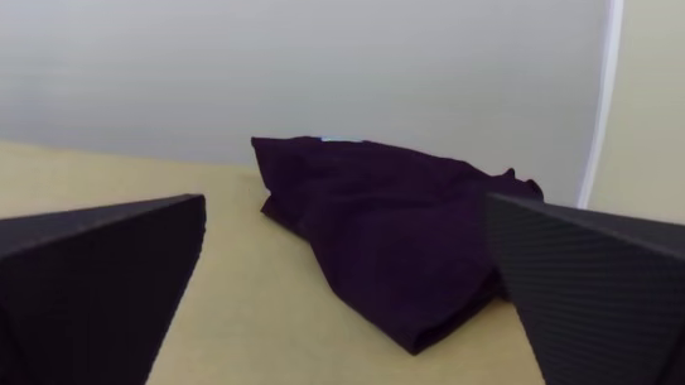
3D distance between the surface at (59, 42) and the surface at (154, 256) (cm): 66.9
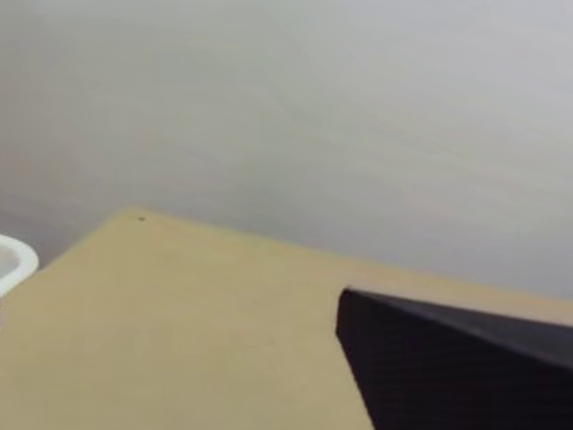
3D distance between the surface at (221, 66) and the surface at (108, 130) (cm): 15.3
